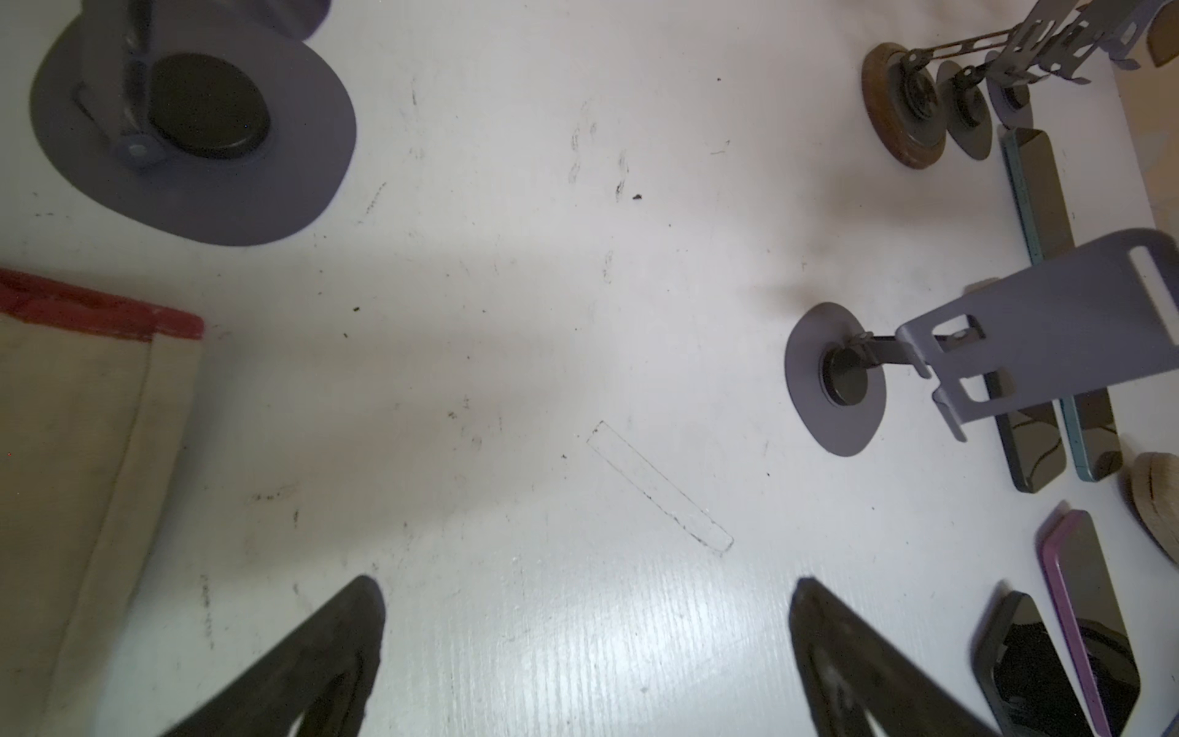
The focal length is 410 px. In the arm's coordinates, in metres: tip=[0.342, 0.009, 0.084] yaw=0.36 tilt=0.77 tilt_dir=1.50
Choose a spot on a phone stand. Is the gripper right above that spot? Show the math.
Phone stand: at (1066, 323)
Going straight down, the gripper lands at: (508, 547)
Offset right in the image: about 0.205 m
Offset up in the image: about 0.082 m
Image right, in the arm's axes = (cos(yaw), sin(yaw)) = (cos(0.36), sin(0.36)) = (0.936, 0.352)
Image up, in the arm's axes = (-sin(yaw), cos(yaw)) = (-0.352, 0.936)
Move = offset right * image right + offset up * image up = 0.205 * (0.936, 0.352) + 0.082 * (-0.352, 0.936) = (0.163, 0.149) m
New position = tip + move = (0.342, 0.009) + (0.163, 0.149) = (0.505, 0.158) m
Distance to move = sqrt(0.163^2 + 0.149^2) = 0.221 m
Lined up (within 0.02 m)? 0.221 >= 0.02, so no
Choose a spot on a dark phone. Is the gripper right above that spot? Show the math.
Dark phone: at (1021, 674)
Going straight down, the gripper lands at: (508, 547)
Offset right in the image: about 0.344 m
Offset up in the image: about -0.096 m
Image right, in the arm's axes = (cos(yaw), sin(yaw)) = (cos(0.36), sin(0.36)) = (0.936, 0.352)
Image up, in the arm's axes = (-sin(yaw), cos(yaw)) = (-0.352, 0.936)
Move = offset right * image right + offset up * image up = 0.344 * (0.936, 0.352) + (-0.096) * (-0.352, 0.936) = (0.356, 0.031) m
New position = tip + move = (0.342, 0.009) + (0.356, 0.031) = (0.698, 0.040) m
Distance to move = sqrt(0.356^2 + 0.031^2) = 0.357 m
Lined up (within 0.02 m)? 0.357 >= 0.02, so no
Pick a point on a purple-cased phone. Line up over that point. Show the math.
Purple-cased phone: at (1058, 538)
Going straight down, the gripper lands at: (508, 547)
Offset right in the image: about 0.427 m
Offset up in the image: about -0.023 m, after correcting for the viewing angle (in raw pixels, the point is above the landing spot)
Image right, in the arm's axes = (cos(yaw), sin(yaw)) = (cos(0.36), sin(0.36)) = (0.936, 0.352)
Image up, in the arm's axes = (-sin(yaw), cos(yaw)) = (-0.352, 0.936)
Move = offset right * image right + offset up * image up = 0.427 * (0.936, 0.352) + (-0.023) * (-0.352, 0.936) = (0.408, 0.129) m
New position = tip + move = (0.342, 0.009) + (0.408, 0.129) = (0.750, 0.138) m
Distance to move = sqrt(0.408^2 + 0.129^2) = 0.428 m
Lined up before the move (within 0.02 m)? 0.428 >= 0.02, so no
